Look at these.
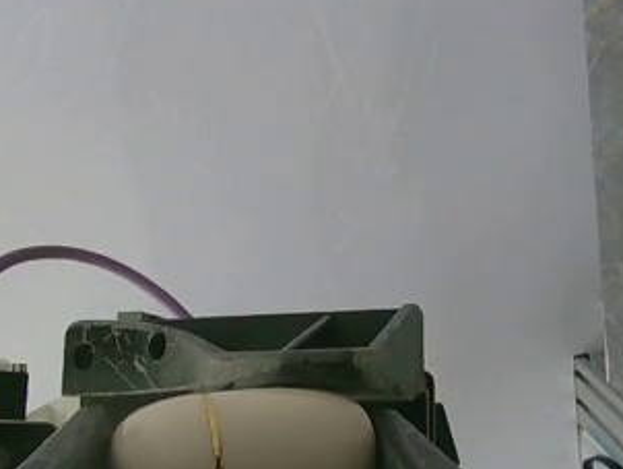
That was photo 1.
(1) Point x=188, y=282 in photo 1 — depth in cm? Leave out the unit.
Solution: 77.4
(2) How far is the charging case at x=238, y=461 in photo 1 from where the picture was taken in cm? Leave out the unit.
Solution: 13.2
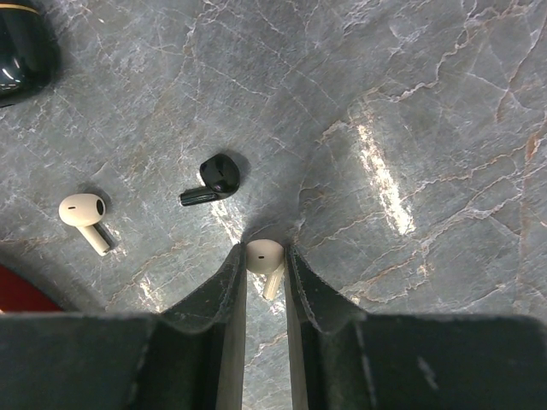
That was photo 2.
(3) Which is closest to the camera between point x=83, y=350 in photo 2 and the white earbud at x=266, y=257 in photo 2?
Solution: point x=83, y=350 in photo 2
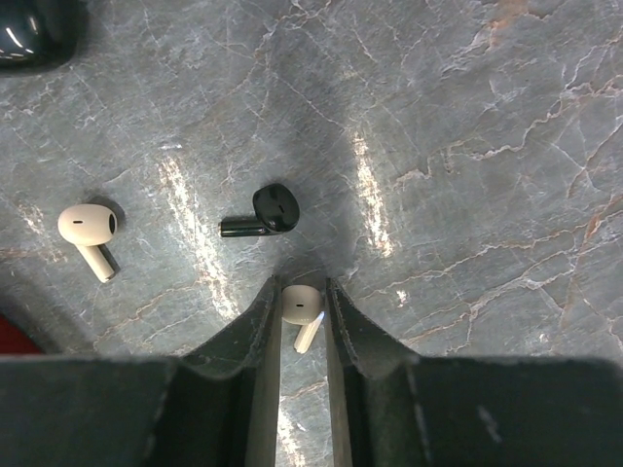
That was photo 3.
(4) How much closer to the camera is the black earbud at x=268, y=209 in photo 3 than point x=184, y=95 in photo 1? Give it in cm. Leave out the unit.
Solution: 61.3
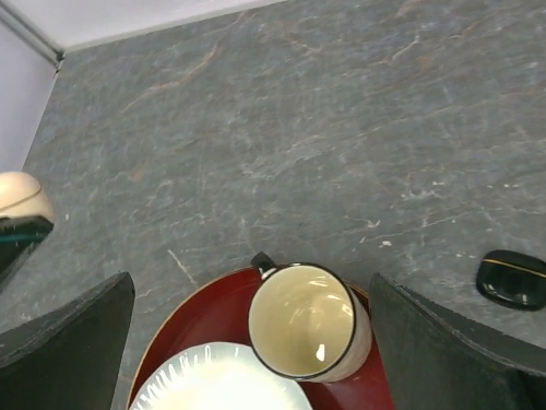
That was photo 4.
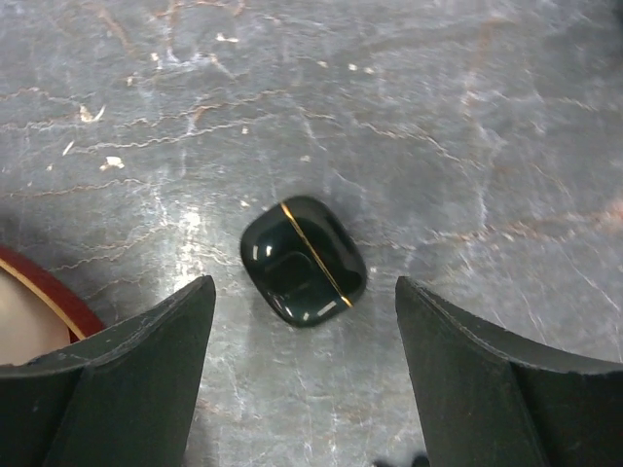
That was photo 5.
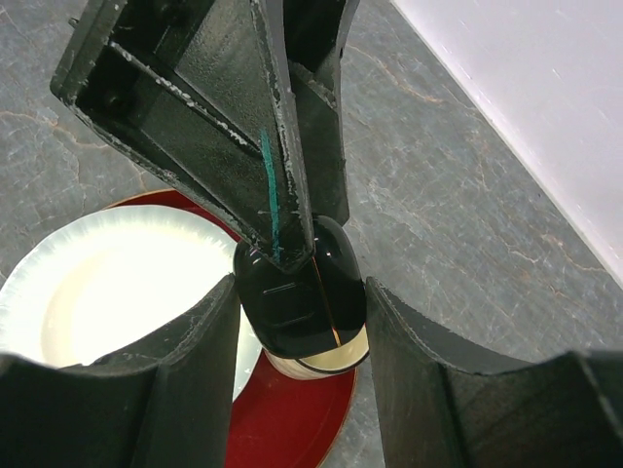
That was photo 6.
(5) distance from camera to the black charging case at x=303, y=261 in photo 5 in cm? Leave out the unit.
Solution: 15.3
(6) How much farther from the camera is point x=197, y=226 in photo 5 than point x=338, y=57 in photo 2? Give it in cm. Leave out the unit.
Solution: 4.9
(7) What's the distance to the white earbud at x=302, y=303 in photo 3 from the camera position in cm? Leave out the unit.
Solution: 14.8
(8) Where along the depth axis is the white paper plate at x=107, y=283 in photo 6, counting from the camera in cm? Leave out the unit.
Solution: 33.5
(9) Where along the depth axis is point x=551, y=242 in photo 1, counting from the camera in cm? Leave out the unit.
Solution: 77.9
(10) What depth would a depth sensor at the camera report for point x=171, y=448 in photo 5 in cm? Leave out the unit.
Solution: 10.3
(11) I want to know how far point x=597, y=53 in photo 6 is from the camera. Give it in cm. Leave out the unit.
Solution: 48.6
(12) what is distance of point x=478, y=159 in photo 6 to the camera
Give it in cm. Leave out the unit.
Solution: 56.4
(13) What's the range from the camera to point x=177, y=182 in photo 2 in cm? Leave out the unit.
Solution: 15.0
